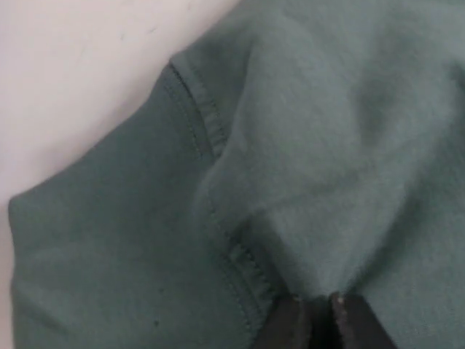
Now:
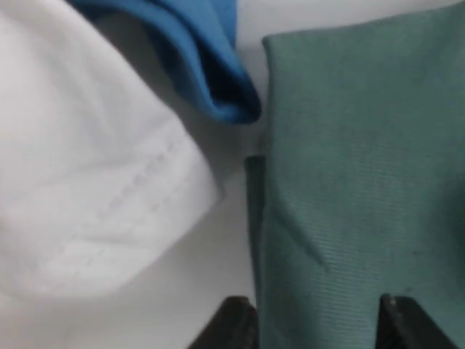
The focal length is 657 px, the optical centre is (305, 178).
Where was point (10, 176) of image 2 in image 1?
out of view
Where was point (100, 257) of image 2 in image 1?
out of view
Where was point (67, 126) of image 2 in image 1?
out of view
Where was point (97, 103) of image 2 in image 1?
out of view
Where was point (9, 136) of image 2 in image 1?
out of view
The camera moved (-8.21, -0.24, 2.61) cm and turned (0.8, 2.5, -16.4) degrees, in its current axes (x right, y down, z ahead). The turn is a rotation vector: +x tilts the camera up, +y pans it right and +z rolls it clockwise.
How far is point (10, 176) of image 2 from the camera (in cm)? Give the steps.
Same point in image 1: out of view, so can't triangulate
Estimated depth: about 12.3 cm
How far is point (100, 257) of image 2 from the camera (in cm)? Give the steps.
Same point in image 1: out of view, so can't triangulate
Estimated depth: about 14.0 cm
